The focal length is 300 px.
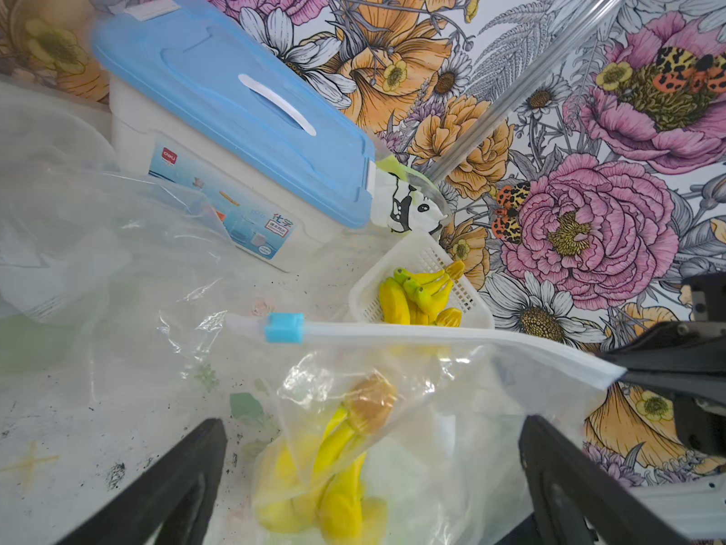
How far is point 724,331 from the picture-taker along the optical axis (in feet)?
0.53

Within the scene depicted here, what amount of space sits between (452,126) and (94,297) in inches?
33.18

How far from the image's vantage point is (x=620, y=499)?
0.06 meters

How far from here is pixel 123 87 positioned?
0.32 meters

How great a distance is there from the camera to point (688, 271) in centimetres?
58.6

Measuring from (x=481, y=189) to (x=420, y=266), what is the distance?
359mm

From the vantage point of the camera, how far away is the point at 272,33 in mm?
508

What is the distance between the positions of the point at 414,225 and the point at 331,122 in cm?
33.5

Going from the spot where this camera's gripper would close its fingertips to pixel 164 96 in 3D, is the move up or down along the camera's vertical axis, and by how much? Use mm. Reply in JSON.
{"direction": "up", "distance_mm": 212}

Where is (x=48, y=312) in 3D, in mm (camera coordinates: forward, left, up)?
(313, 305, -36)

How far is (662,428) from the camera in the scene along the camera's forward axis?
61.9 cm

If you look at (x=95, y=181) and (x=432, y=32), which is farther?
(x=432, y=32)

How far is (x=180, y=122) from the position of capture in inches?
13.37

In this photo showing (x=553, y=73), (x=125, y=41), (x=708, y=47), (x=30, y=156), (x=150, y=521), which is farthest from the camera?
(x=553, y=73)

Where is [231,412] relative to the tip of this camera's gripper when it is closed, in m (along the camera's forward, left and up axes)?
(0.268, 0.155, -0.102)

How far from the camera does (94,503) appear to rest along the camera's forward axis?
0.27 m

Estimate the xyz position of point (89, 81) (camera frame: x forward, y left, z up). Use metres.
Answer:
(0.457, 0.398, 0.262)

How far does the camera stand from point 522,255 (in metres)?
0.81

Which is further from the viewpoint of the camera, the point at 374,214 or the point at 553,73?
the point at 553,73

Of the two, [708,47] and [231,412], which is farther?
[708,47]

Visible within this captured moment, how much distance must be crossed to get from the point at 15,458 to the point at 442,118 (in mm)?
904

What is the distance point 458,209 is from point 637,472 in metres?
0.73

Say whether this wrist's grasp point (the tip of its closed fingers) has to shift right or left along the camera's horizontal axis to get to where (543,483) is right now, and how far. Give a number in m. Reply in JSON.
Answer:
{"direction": "right", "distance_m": 0.046}

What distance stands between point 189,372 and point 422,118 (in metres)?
0.73

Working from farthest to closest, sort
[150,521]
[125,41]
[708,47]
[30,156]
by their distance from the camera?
1. [708,47]
2. [30,156]
3. [125,41]
4. [150,521]

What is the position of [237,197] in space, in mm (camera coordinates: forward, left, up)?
(406, 164, 92)

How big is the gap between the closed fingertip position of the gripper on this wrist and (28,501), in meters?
0.32
